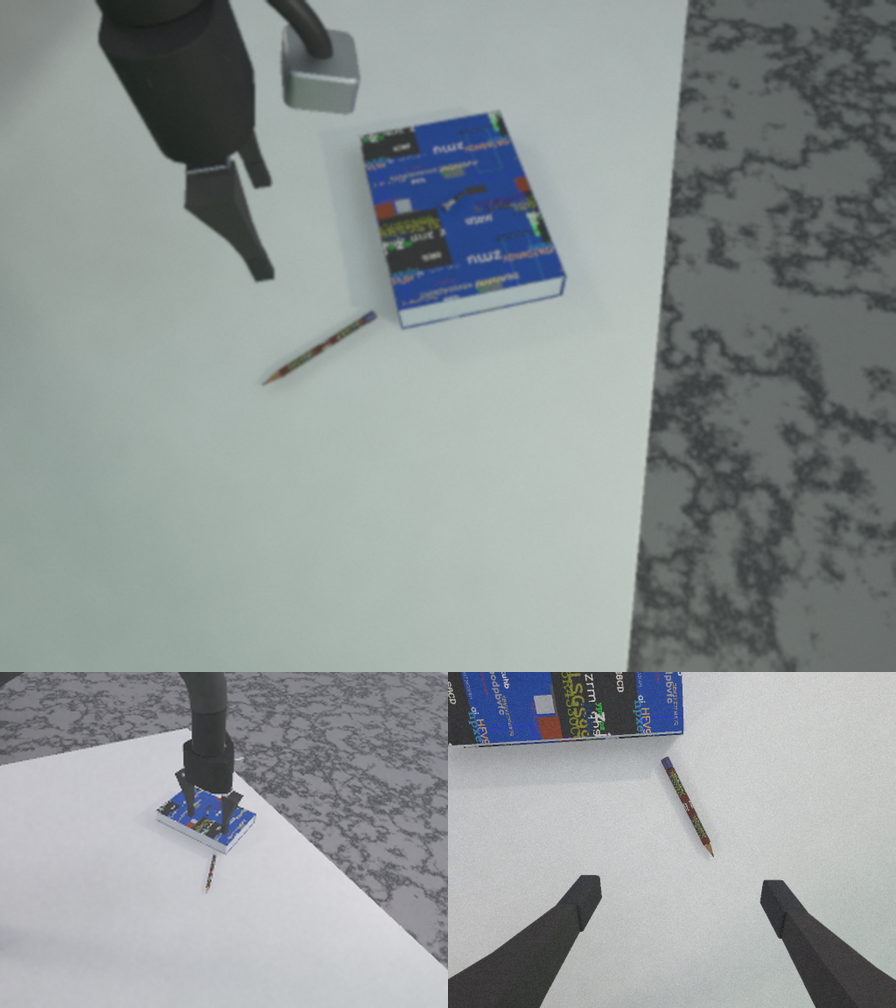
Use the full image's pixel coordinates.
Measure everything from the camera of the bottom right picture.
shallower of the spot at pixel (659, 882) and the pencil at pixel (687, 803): The pencil at pixel (687, 803).
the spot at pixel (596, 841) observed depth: 10.8 in.
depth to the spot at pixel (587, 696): 8.0 in.
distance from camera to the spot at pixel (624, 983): 13.3 in.
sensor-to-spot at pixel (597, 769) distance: 9.9 in.
